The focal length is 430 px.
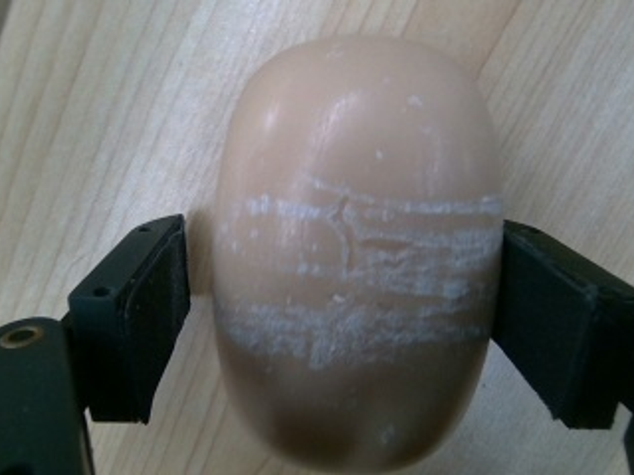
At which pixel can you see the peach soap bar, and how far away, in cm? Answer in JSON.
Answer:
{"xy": [357, 246], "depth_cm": 7.2}

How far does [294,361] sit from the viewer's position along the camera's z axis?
2.96 inches

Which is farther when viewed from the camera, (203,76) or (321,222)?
(203,76)

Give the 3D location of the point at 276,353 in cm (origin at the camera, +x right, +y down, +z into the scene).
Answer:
(-0.7, 2.0, 7.5)

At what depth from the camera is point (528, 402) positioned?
112 mm

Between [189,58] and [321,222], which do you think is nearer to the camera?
[321,222]

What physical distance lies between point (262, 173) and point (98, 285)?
0.104 feet

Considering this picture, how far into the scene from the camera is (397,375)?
0.076m

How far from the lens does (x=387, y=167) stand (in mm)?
71

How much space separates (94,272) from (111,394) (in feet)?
0.064

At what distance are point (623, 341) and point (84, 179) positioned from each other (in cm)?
11.2

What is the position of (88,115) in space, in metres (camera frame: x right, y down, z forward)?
(-0.055, -0.029, 0.100)

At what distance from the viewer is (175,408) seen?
0.112 m

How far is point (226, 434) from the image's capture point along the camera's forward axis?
0.113m

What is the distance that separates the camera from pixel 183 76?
0.098 meters

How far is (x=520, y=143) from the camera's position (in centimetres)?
10.1

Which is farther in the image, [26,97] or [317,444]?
[26,97]
